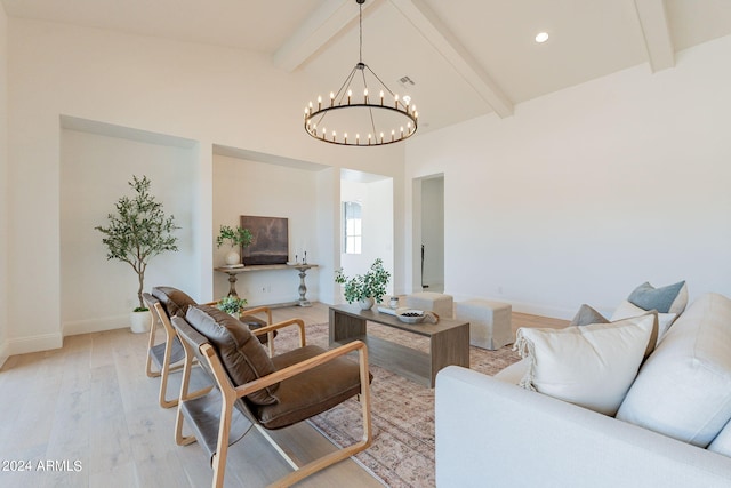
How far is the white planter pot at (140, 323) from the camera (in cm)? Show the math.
Edges: (140, 310), (140, 333)
True span ≈ 29.8 cm
Span in pixels = 333 - 310 = 23 px
Focal length ≈ 340 px
Depth = focal length * true span / span in pixels = 340 * 29.8 / 23 = 440.5 cm
